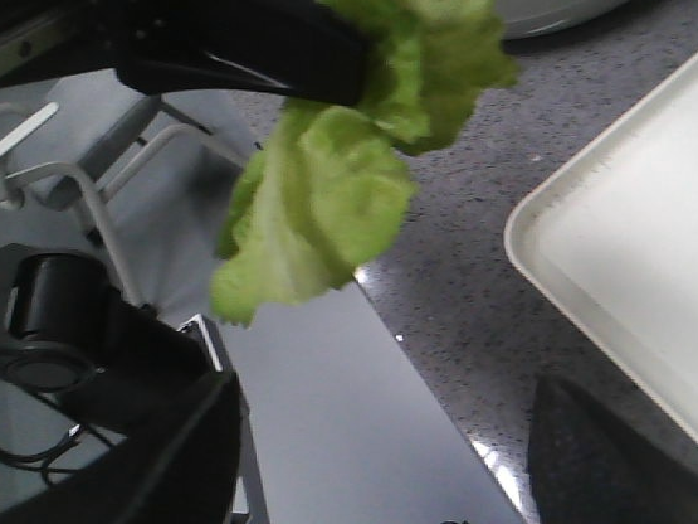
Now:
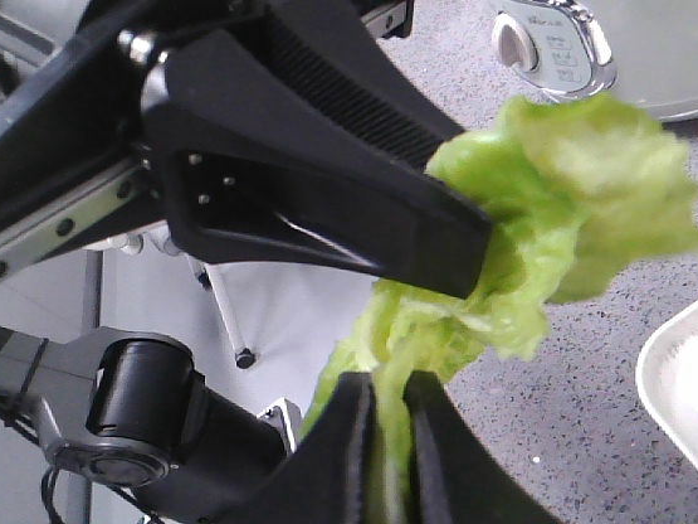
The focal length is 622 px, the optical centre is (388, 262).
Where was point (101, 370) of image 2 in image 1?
[15, 288]
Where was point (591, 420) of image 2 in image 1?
[473, 282]
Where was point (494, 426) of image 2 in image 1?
[395, 298]
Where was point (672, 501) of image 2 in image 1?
[535, 332]
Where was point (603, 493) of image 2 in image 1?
[483, 334]
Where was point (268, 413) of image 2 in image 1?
[185, 328]
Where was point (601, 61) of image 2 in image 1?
out of view
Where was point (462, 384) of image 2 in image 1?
[367, 269]
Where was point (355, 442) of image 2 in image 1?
on the gripper
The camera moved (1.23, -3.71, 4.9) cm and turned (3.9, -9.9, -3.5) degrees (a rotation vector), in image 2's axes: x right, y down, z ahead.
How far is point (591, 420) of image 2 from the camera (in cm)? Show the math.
Same point in image 1: (473, 282)
Lens distortion: small
Corrected for the turn = (473, 282) rotated by (-3.9, 9.9, 3.5) degrees = (584, 335)
Parallax in y = 335 - 420 = -85 px
Pixels from centre = 335 - 262 = 73 px
Depth = (focal length * move down - pixels from centre * move ahead) / parallax = (622 * (-3.71) - 73 * 4.9) / (-85) = (-2307.62 - 357.7) / (-85) = -2665.32 / (-85) = 31.4 cm
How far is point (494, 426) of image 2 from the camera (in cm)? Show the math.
Same point in image 1: (395, 298)
Lens distortion: small
Corrected for the turn = (395, 298) rotated by (-3.9, 9.9, 3.5) degrees = (501, 345)
Parallax in y = 345 - 426 = -81 px
Pixels from centre = 345 - 262 = 83 px
Depth = (focal length * move down - pixels from centre * move ahead) / parallax = (622 * (-3.71) - 83 * 4.9) / (-81) = (-2307.62 - 406.7) / (-81) = -2714.32 / (-81) = 33.5 cm
